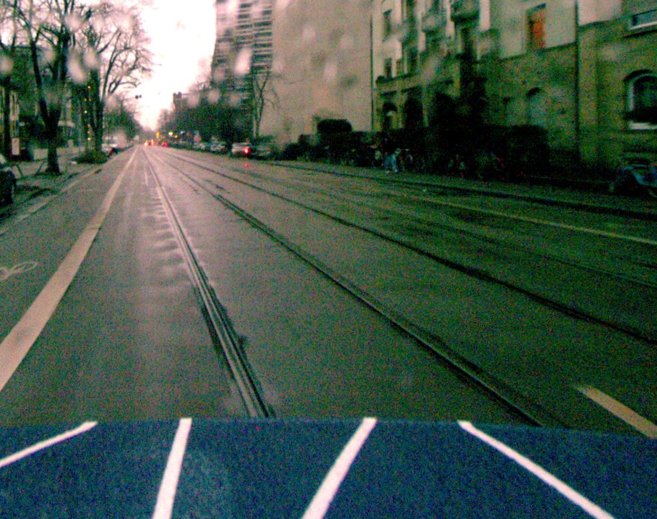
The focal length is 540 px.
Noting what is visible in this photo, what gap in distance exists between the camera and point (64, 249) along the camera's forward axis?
7.94 metres

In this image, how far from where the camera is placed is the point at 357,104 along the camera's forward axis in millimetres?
48397

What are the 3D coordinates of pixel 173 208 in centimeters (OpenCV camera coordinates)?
(-374, -113, 1270)

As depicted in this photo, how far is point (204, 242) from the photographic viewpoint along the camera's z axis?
28.3 feet

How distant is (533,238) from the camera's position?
34.2ft

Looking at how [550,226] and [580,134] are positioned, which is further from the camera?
[580,134]

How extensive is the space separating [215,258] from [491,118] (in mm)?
24347

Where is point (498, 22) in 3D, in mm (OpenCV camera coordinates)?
(8089, -11635, 27959)

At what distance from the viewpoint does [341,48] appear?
5428cm

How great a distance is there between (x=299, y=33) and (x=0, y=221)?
205 feet

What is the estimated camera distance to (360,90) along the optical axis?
4809cm

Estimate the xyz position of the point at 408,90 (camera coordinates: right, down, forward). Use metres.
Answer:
(4.44, -9.90, 33.02)

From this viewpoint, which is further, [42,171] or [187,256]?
[42,171]

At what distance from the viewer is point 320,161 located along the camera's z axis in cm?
3641

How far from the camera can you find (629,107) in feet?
74.8

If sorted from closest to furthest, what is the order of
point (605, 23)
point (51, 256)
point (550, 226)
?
point (51, 256)
point (550, 226)
point (605, 23)

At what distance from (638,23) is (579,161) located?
552 cm

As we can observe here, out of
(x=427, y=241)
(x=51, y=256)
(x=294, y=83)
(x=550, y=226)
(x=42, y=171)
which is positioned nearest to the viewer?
(x=51, y=256)

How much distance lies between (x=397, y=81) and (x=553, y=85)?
10.7 m

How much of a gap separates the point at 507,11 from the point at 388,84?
9155 millimetres

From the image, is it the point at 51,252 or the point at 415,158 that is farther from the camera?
the point at 415,158

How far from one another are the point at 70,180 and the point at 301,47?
2017 inches

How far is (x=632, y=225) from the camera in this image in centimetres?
1263
